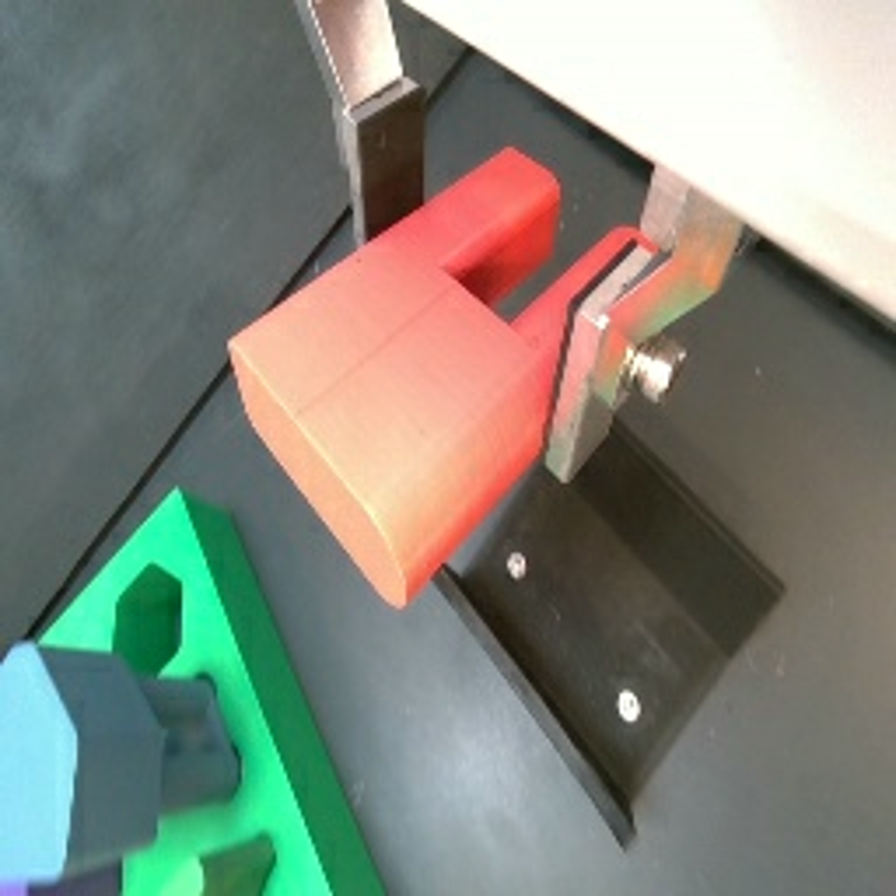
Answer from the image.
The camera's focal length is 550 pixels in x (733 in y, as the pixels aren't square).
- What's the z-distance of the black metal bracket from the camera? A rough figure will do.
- That's 28 cm.
